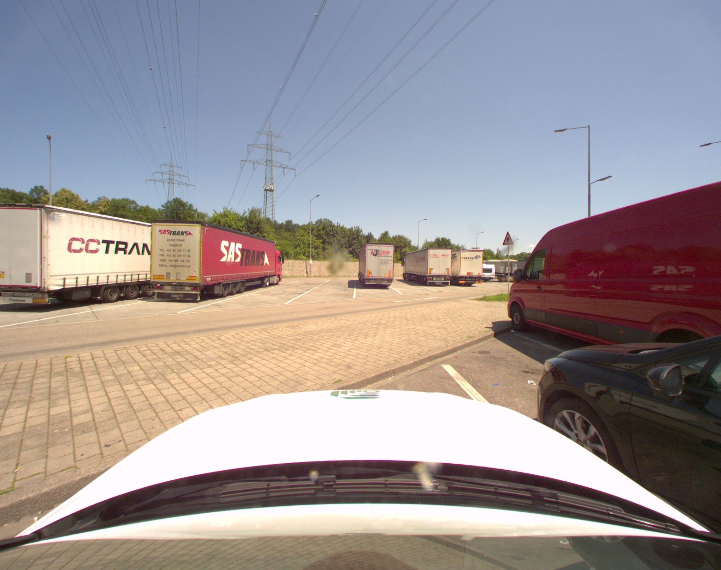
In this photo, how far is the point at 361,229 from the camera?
2466 inches

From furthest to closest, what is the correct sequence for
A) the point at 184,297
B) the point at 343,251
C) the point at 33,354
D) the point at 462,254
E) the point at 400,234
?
the point at 400,234
the point at 343,251
the point at 462,254
the point at 184,297
the point at 33,354

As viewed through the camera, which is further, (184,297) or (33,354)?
(184,297)

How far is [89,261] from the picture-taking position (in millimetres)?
12868

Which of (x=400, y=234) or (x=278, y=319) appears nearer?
(x=278, y=319)

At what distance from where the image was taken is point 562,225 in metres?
6.41

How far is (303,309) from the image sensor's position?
1296 cm

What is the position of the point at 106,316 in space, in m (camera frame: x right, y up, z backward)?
(-9.40, -1.14, -11.06)

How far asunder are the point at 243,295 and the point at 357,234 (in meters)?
44.8

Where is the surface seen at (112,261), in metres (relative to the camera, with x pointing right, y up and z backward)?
(-11.78, 1.12, -14.13)

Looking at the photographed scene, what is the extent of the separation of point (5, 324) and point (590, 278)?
15620 millimetres

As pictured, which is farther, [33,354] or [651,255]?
[33,354]

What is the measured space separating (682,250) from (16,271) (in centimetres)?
1825

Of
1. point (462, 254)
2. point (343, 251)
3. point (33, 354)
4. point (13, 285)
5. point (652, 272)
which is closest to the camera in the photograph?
point (652, 272)

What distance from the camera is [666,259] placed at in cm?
406

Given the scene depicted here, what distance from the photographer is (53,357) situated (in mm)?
4880

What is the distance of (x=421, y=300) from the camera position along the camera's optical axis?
1721cm

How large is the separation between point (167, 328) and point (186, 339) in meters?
2.78

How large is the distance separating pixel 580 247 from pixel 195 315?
11.8m

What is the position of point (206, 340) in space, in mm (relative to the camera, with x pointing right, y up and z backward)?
(-3227, -1132, -6332)

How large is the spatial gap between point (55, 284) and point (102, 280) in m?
2.16

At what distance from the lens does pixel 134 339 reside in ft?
22.5

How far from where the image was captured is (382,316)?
992 cm
